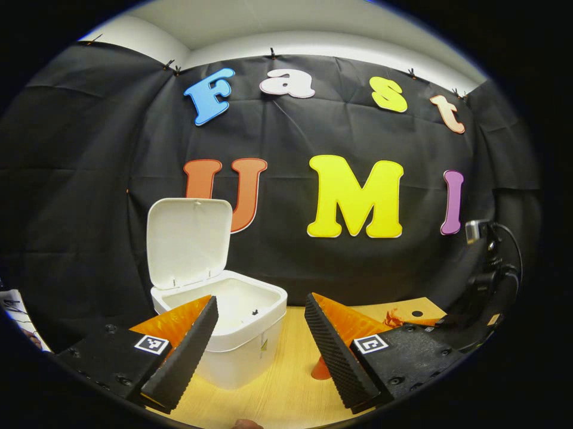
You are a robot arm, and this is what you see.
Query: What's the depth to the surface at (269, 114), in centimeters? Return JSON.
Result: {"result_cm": 63.6}
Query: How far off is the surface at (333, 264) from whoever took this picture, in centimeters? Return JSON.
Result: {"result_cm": 61.6}
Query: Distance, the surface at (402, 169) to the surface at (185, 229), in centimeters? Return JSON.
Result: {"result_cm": 71.4}
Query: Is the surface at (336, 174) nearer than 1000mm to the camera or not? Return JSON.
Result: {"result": true}
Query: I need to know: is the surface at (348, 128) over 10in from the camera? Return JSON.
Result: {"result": true}
